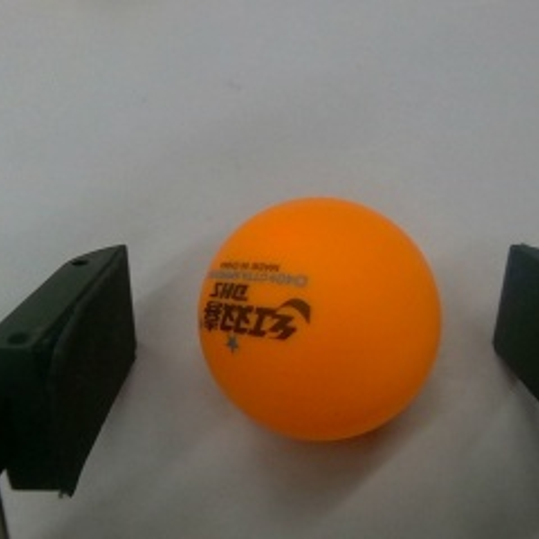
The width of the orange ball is 3.6 centimetres.
